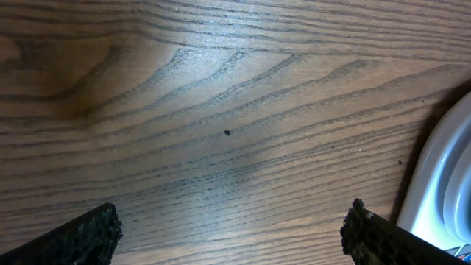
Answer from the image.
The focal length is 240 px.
1. How far would my fingertips travel in a straight line to get to the scale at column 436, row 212? Roughly is fine.
Approx. 0.20 m
